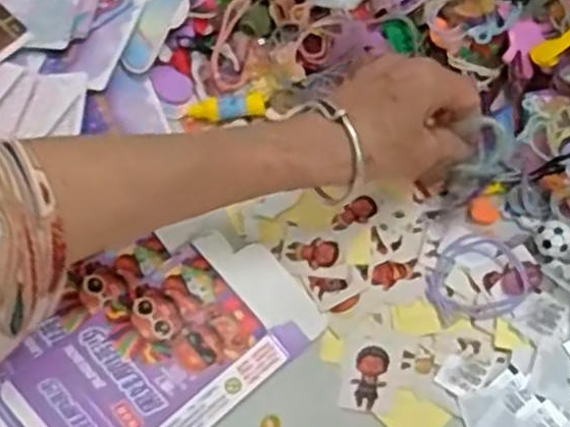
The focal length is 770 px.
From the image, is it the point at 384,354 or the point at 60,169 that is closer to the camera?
the point at 60,169

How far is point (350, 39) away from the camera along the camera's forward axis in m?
0.492

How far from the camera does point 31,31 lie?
546 millimetres

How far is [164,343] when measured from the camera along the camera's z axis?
0.419 meters

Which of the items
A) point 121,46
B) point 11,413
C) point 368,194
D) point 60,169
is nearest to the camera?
point 60,169

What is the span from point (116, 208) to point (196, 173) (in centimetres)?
3.7

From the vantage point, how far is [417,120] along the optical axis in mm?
393

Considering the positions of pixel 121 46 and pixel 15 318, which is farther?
pixel 121 46

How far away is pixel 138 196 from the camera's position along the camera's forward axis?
0.344 meters

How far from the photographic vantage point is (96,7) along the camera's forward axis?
55.0 cm

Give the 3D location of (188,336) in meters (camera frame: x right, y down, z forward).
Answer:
(-0.050, 0.066, 0.421)

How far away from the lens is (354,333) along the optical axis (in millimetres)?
430

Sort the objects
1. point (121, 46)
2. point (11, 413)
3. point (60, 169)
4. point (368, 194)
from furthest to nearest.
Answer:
point (121, 46), point (368, 194), point (11, 413), point (60, 169)

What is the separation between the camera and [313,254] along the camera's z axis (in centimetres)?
45.5

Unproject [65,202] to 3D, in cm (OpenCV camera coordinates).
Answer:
(-8.7, -0.4, 32.7)

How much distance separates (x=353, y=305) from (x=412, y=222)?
0.206 ft

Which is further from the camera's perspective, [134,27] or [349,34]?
[134,27]

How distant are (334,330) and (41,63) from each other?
0.891ft

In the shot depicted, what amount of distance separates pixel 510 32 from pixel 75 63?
28.6 centimetres

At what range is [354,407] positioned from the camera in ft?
1.344

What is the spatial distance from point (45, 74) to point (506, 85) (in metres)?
0.302

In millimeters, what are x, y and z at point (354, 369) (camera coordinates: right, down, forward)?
(38, 85, 419)

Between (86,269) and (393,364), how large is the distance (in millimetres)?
171
